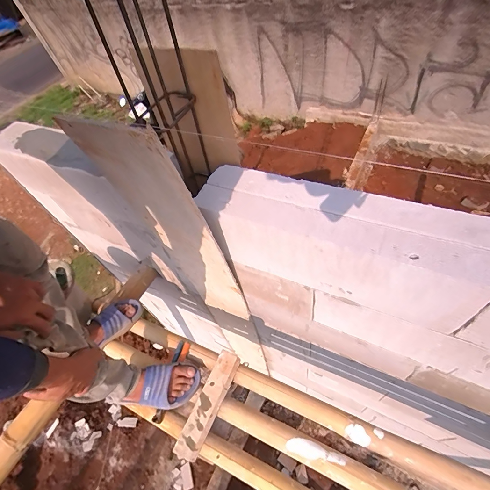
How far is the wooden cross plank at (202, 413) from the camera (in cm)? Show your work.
Edges: (233, 353), (182, 459)
Actual size ≈ 31.7 cm
Apparent size = sqrt((233 - 182)^2 + (459 - 353)^2) = 118 px
Focal length ≈ 290 px
Depth = focal length * actual size / apparent size = 290 * 31.7 / 118 = 77.9 cm
